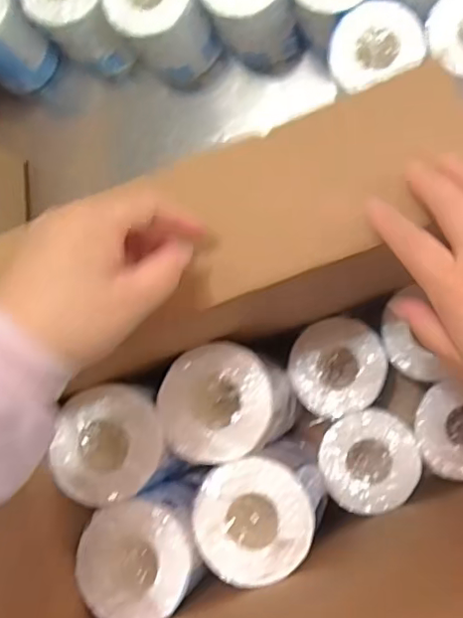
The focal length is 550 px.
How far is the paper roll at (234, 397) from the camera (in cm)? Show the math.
Edges: (156, 404), (296, 404)
Actual size ≈ 12.7 cm
Size in pixels = 296 − 156 = 140 px
Depth = focal length × actual size / size in pixels = 550 × 12.7 / 140 = 49.9 cm
